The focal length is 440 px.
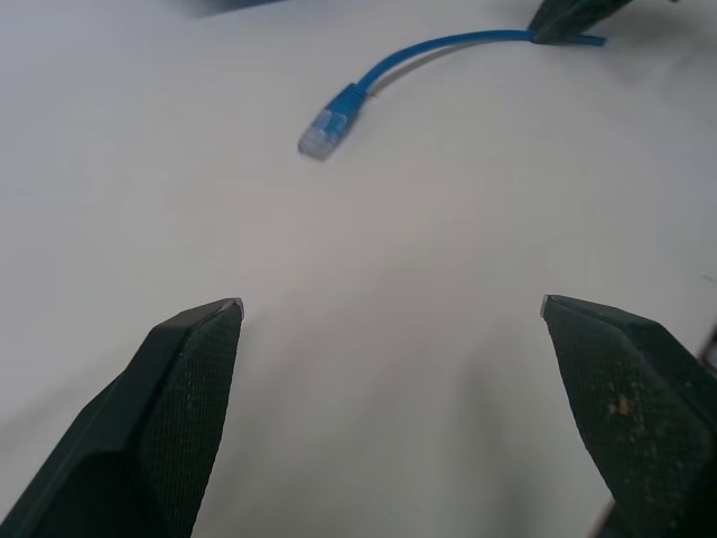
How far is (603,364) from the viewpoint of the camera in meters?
0.08

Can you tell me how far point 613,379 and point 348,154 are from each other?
13.4cm

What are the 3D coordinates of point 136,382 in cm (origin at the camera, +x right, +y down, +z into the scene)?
(-3.2, 1.6, 6.4)

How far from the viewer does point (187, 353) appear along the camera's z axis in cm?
7.1

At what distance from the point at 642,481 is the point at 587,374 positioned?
0.063 feet

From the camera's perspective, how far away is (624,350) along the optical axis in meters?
0.07

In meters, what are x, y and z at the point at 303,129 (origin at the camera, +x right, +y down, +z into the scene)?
(-0.023, -0.059, 0.184)

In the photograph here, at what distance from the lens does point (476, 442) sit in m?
0.12

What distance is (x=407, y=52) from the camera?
22.8 cm

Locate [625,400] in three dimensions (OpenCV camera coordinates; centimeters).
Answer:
(4.3, 2.1, 7.0)

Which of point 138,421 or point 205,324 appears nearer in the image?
point 138,421

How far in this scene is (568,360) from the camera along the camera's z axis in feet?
0.29

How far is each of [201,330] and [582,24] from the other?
10.76 inches

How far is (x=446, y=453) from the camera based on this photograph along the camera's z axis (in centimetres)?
11.5

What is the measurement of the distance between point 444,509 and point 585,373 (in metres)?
0.05

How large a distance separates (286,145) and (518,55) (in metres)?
0.15

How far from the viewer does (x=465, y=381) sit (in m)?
0.13

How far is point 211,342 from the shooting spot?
0.268ft
